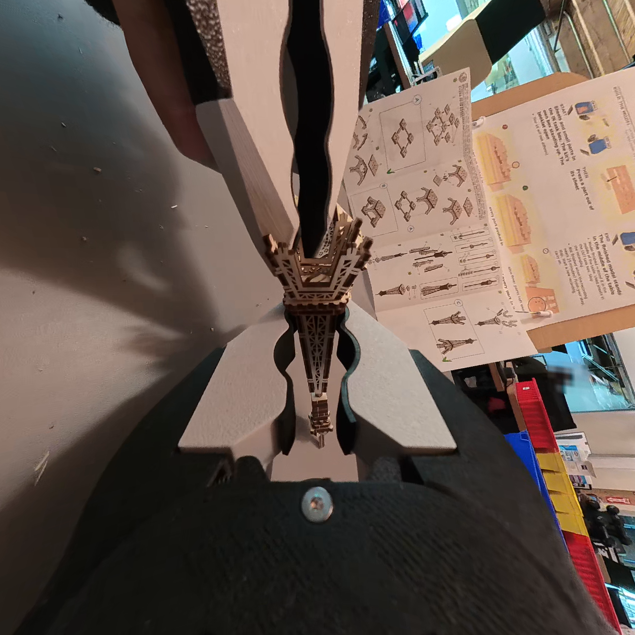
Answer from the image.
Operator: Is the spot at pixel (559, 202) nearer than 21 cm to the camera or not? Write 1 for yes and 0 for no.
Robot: 0
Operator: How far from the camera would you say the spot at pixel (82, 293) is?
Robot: ~10.5 cm
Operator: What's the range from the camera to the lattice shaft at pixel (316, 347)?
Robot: ~12.6 cm
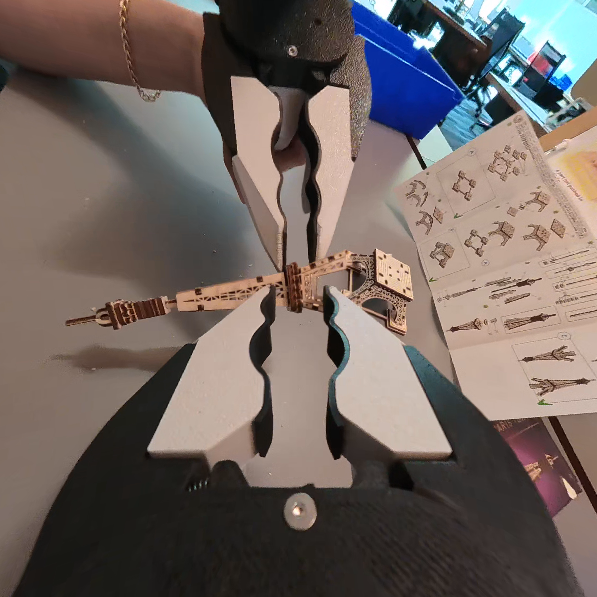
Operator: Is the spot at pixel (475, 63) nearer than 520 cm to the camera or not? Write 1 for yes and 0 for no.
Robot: 1
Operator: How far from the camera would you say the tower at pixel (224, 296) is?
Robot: ~15.7 cm
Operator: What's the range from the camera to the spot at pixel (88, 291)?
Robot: ~19.6 cm
